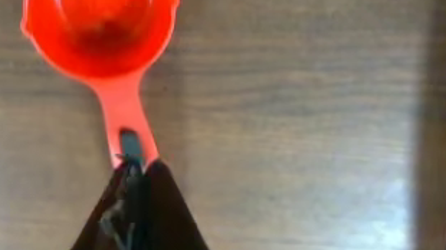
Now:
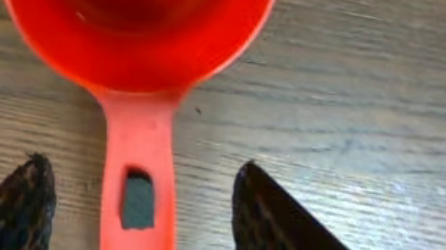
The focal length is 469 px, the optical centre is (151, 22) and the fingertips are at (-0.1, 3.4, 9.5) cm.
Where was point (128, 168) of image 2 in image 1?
[119, 129]
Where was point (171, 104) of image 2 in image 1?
[135, 79]
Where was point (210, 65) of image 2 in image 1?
[151, 55]
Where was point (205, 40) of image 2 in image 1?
[149, 43]
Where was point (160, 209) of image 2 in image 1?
[145, 152]
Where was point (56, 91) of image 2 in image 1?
[74, 89]
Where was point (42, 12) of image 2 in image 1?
[53, 43]
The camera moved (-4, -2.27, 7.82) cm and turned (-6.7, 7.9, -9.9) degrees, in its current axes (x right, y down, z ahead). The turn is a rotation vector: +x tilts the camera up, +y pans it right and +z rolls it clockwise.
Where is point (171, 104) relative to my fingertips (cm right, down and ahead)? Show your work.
Same point in image 1: (135, 79)
Lens distortion: small
Corrected for the turn = (135, 79) rotated by (6.7, -7.9, 9.9) degrees = (65, 15)
Disparity in x = 65 − 171 = -106 px
Pixels from centre = 65 − 151 = -86 px
Depth = (focal length × move right − pixels from centre × move ahead) / disparity = (469 × (-4) − (-86) × 7.82) / (-106) = (-1876 − (-672.52)) / (-106) = -1203.48 / (-106) = 11.4 cm
Right of the camera = (x − centre x) × depth / focal length = (171 − 151) × 11.4 / 469 = 0.5 cm
Down from the camera = (y − centre y) × depth / focal length = (104 − 22) × 11.4 / 469 = 2.0 cm
From the fingertips = (right, down, depth) − fingertips = (0.5, 2.0, 11.4) − (-0.1, 3.4, 9.5) = (0.6, -1.4, 1.9) cm
If I closed now, would that point be between the fingertips? no
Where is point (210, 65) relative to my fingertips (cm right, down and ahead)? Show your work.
Same point in image 1: (151, 55)
Lens distortion: small
Corrected for the turn = (151, 55) rotated by (6.7, -7.9, 9.9) degrees = (85, -6)
Disparity in x = 85 − 210 = -125 px
Pixels from centre = 85 − 151 = -66 px
Depth = (focal length × move right − pixels from centre × move ahead) / disparity = (469 × (-4) − (-66) × 7.82) / (-125) = (-1876 − (-516.12)) / (-125) = -1359.88 / (-125) = 10.9 cm
Right of the camera = (x − centre x) × depth / focal length = (210 − 151) × 10.9 / 469 = 1.4 cm
Down from the camera = (y − centre y) × depth / focal length = (65 − 22) × 10.9 / 469 = 1.0 cm
From the fingertips = (right, down, depth) − fingertips = (1.4, 1.0, 10.9) − (-0.1, 3.4, 9.5) = (1.5, -2.4, 1.4) cm
If I closed now, would that point be between the fingertips? no
